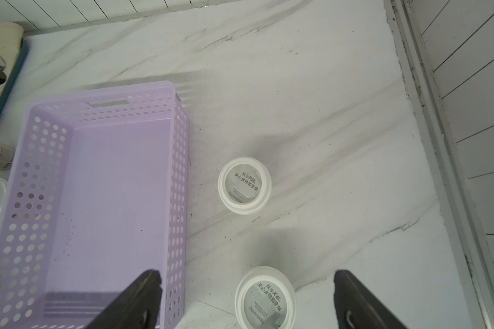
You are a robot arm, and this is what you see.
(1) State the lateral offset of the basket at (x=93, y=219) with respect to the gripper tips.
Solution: 10.5 in left.
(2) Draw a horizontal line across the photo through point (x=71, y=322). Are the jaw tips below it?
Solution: No.
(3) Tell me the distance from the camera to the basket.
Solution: 14.6 in.
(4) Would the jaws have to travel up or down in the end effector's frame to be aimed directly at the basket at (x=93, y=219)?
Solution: Down.
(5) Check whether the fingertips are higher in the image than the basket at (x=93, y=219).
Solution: No.
